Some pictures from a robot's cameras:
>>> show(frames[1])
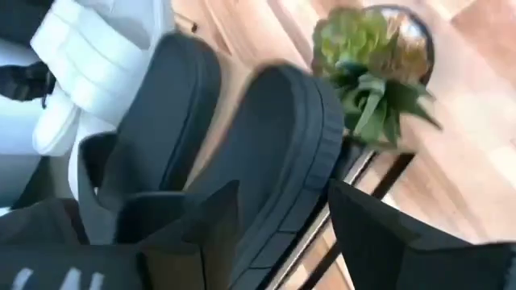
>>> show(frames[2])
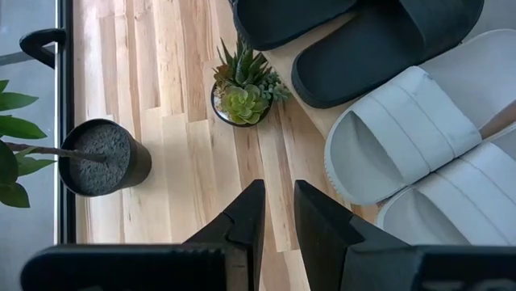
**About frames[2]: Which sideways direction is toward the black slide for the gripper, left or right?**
right

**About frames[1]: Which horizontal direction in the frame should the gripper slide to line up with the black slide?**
left

